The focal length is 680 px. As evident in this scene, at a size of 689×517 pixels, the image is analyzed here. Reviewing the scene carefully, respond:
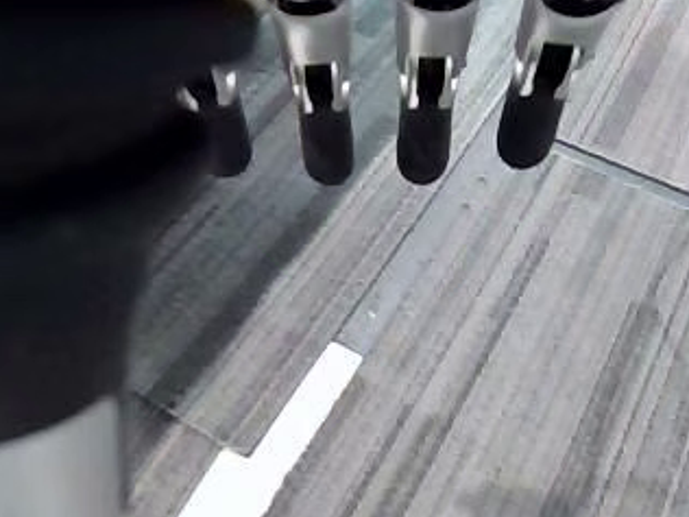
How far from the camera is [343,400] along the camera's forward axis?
1.959 ft

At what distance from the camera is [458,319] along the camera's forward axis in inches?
25.10

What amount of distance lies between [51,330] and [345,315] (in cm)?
57.7

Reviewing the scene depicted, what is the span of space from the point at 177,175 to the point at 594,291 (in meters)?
0.633

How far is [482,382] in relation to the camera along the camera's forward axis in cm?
60.1

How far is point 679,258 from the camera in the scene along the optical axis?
0.664 metres

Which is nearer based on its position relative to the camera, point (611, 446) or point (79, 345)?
point (79, 345)

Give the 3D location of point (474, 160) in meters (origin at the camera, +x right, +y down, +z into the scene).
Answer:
(0.142, -0.106, 0.740)

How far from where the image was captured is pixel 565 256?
67.1 centimetres

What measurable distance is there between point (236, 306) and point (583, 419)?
335 millimetres

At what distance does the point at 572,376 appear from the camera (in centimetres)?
60.1

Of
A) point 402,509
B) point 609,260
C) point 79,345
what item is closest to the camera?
point 79,345

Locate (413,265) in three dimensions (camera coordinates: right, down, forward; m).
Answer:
(0.069, 0.007, 0.672)

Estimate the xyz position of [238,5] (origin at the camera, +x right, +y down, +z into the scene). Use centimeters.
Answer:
(-1.0, -2.5, 7.1)

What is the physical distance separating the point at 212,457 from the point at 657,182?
20.95 inches

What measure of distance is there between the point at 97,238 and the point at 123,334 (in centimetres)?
1.4

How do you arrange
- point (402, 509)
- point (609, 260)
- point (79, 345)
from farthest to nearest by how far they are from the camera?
1. point (609, 260)
2. point (402, 509)
3. point (79, 345)

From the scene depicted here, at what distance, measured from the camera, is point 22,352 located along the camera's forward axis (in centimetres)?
7.0

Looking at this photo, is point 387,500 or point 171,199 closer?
point 171,199

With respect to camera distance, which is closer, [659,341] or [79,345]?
[79,345]

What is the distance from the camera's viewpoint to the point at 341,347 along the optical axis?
625mm

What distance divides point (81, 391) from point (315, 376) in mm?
543

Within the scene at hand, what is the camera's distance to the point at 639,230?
684 mm
